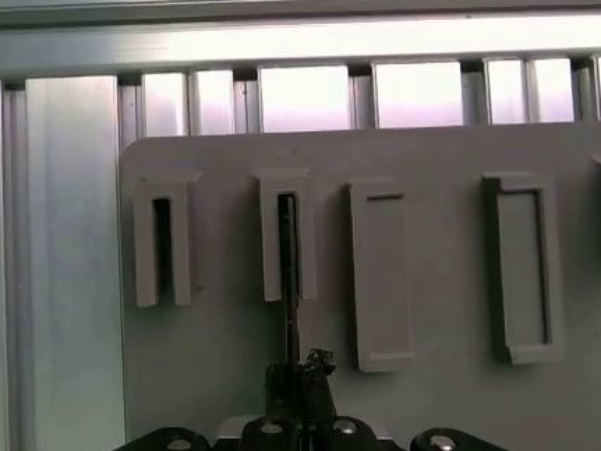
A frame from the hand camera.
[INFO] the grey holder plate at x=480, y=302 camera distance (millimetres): 181
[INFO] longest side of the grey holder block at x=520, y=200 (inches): 2.3
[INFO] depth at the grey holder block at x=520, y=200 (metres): 0.174
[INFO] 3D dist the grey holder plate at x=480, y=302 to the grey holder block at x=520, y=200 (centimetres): 3.6
